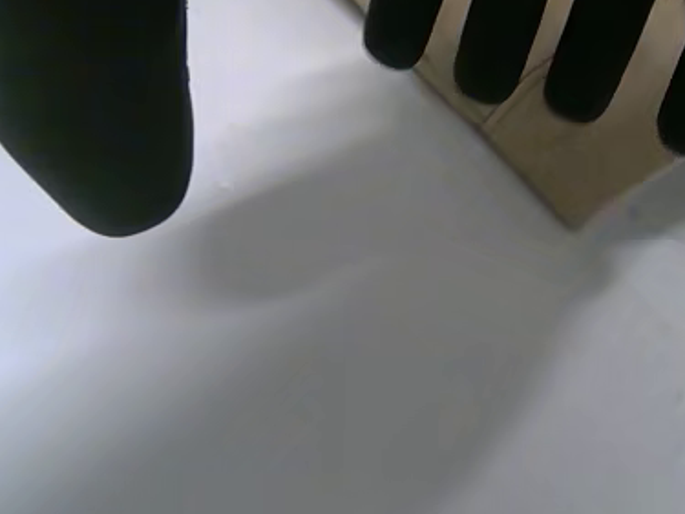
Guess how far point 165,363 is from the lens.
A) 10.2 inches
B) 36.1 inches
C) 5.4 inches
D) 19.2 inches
C
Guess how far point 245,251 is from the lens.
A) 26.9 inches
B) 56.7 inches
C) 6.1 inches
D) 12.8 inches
C
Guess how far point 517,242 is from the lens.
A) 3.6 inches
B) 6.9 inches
B
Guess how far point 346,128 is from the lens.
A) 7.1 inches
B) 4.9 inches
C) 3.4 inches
A
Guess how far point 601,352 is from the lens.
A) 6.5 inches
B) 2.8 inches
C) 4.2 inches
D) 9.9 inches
A
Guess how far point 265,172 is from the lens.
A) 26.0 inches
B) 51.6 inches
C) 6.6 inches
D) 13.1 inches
C
